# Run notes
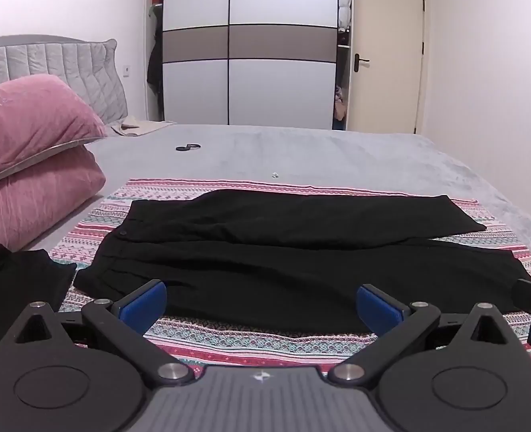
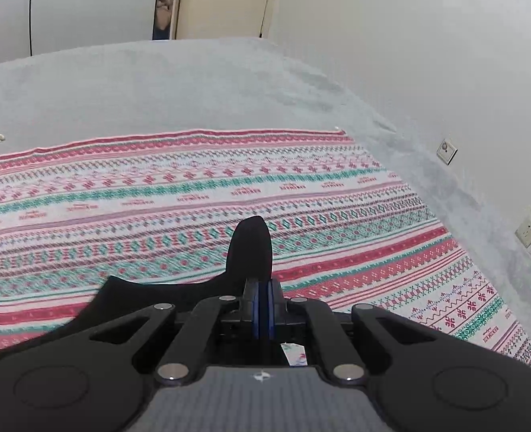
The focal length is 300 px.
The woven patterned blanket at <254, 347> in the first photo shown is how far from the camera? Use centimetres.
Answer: 33.1
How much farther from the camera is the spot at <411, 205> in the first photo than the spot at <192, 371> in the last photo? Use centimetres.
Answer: 63.6
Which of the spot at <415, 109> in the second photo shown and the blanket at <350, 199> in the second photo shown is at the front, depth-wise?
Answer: blanket at <350, 199> in the second photo shown
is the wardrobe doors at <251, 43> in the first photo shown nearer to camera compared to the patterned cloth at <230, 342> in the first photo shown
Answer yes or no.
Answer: No
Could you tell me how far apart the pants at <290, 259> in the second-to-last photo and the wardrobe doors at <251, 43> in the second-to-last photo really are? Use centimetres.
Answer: 215.3
